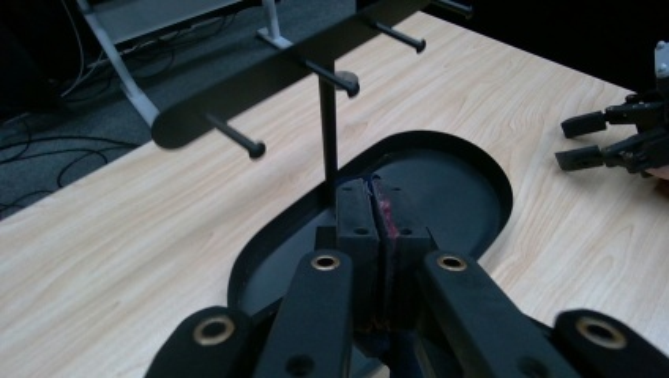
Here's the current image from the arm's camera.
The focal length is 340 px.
Quick one: depth of pixel column 461, row 73?
a) 19.5 inches
b) 9.5 inches
a
For this image, is pixel column 507, row 66 less than 10 inches away from the camera?
a) Yes
b) No
b
Camera-to-pixel column 575, row 134 range?
a) 15.6 inches
b) 5.7 inches
c) 9.4 inches
d) 3.4 inches
a
Depth estimate for pixel column 436, row 161, please.
a) 15.2 inches
b) 7.5 inches
c) 31.1 inches
d) 63.4 inches
a
Of the two, pixel column 526, row 263 and pixel column 477, row 293, which one is farther back?
a) pixel column 526, row 263
b) pixel column 477, row 293
a
I need the actual distance from pixel column 507, row 66 to pixel column 477, row 293, not the on-screen one.
a) 20.9 inches
b) 11.9 inches
a
